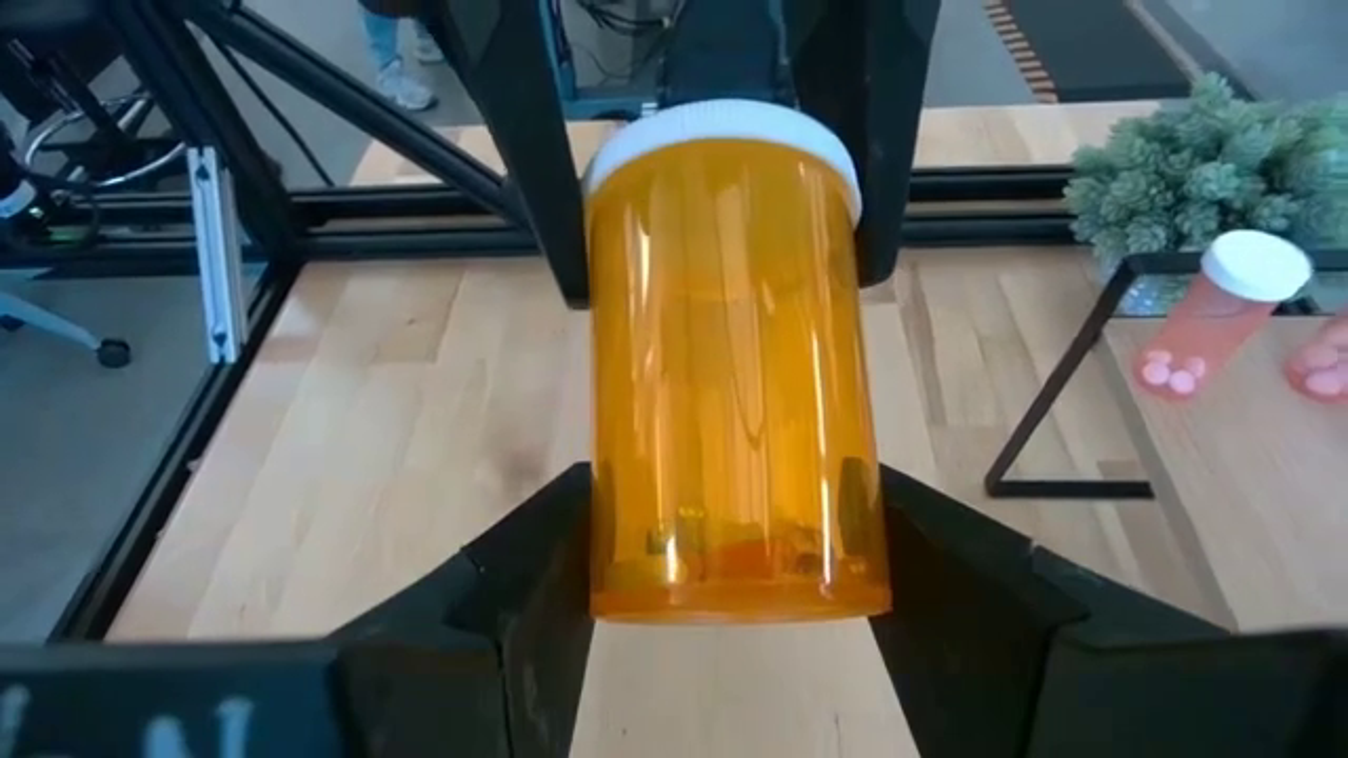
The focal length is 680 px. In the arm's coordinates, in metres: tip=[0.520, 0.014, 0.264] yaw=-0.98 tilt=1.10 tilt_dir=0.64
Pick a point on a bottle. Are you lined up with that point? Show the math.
Bottle: at (1256, 266)
Going straight down, the gripper lands at: (739, 489)
Gap right in the picture ≈ 0.168 m
Gap up in the picture ≈ 0.109 m
Picture right, in the arm's axes = (cos(yaw), sin(yaw)) = (cos(-0.98), sin(-0.98)) = (0.557, -0.830)
Picture up, in the arm's axes = (-sin(yaw), cos(yaw)) = (0.830, 0.557)
Move = gap right · picture right + gap up · picture up = 0.168 · (0.557, -0.830) + 0.109 · (0.830, 0.557) = (0.184, -0.079) m
Target = tip + move = (0.520, 0.014) + (0.184, -0.079) = (0.704, -0.065) m
Length of the move = √(0.184² + (-0.079)²) = 0.200 m
Lined up (within 0.02 m)? 0.200 ≥ 0.02, so no
